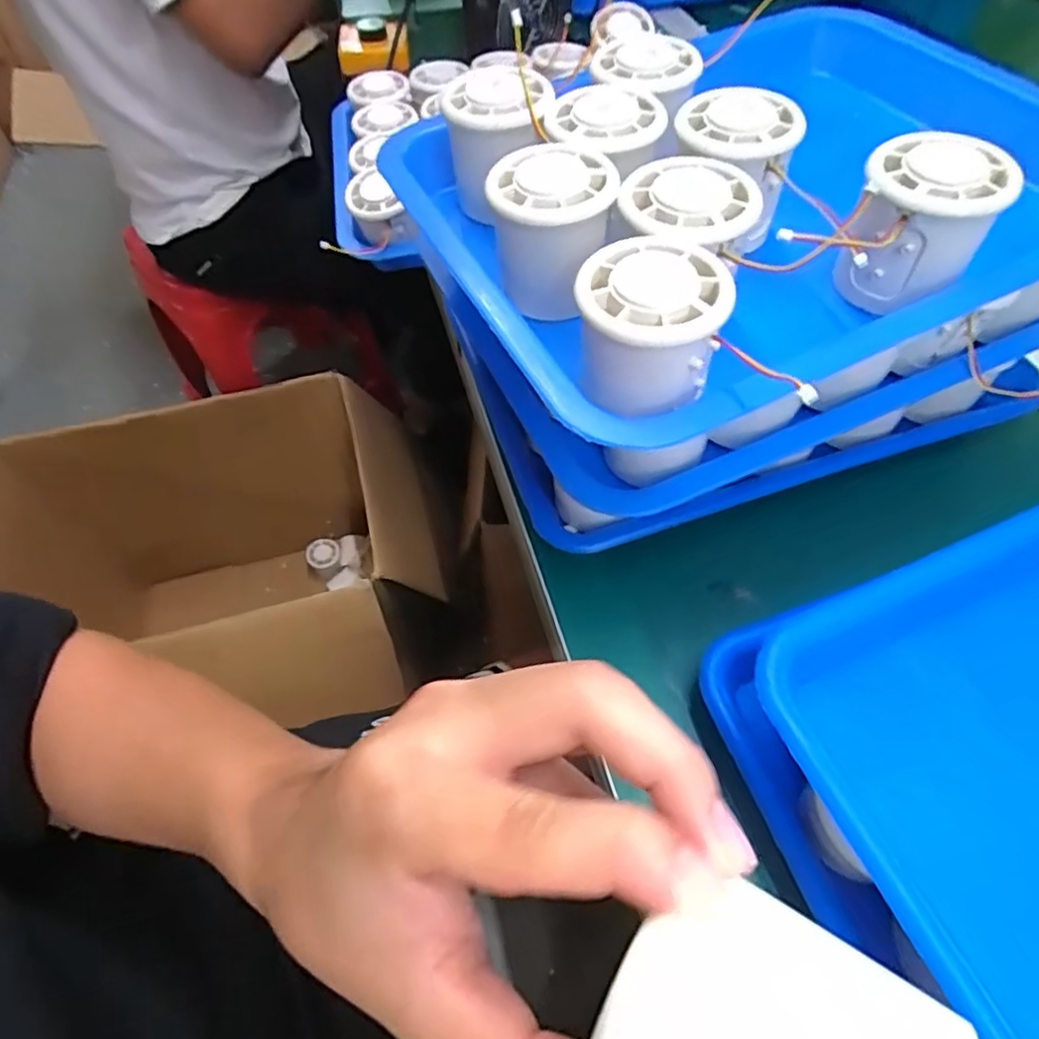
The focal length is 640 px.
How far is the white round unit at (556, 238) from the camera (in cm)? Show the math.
Endpoints: (550, 142), (550, 322)
True size ≈ 8.4 cm
Size in pixels = 322 - 142 = 180 px
Depth = focal length · true size / size in pixels = 640 · 8.4 / 180 = 29.9 cm
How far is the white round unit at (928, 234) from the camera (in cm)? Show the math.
Endpoints: (975, 137), (850, 303)
True size ≈ 9.1 cm
Size in pixels = √((975 - 850)² + (303 - 137)²) = 208 px
Depth = focal length · true size / size in pixels = 640 · 9.1 / 208 = 28.0 cm
